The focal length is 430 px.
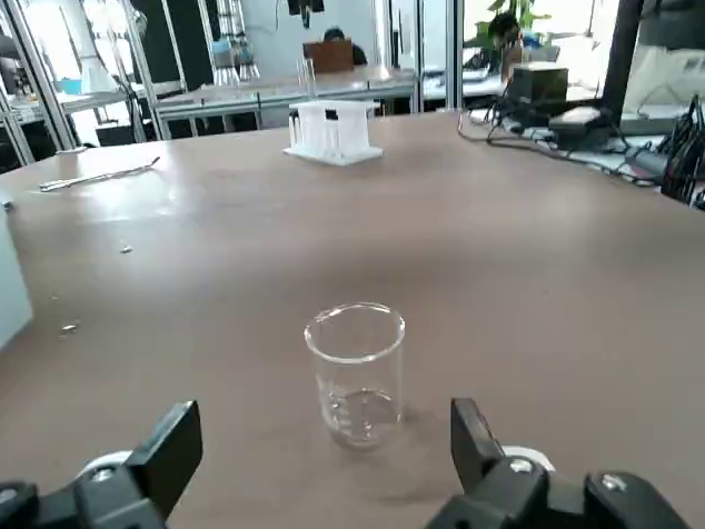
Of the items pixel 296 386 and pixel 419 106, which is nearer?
pixel 296 386

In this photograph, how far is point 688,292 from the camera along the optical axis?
31.8cm

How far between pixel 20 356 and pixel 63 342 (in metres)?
0.028

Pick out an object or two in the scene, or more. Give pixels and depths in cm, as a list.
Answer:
- worktop (219, 265): 43.8 cm

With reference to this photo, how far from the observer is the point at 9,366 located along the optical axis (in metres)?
0.308

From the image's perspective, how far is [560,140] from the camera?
2.597 ft

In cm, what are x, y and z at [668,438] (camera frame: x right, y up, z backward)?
(15.3, -8.4, -20.6)

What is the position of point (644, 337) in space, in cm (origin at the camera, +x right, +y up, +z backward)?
(18.9, -4.7, -27.6)

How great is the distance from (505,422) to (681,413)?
89 mm

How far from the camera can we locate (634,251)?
38.4 cm

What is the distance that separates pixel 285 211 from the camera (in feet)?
1.882

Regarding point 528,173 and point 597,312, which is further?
point 528,173

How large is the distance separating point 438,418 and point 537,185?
45.3 centimetres

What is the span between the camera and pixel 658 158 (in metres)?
0.571

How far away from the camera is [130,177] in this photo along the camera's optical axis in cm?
84.2

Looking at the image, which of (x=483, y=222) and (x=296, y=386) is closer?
(x=296, y=386)

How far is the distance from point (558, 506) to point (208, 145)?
116.1 centimetres

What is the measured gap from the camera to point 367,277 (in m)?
0.385
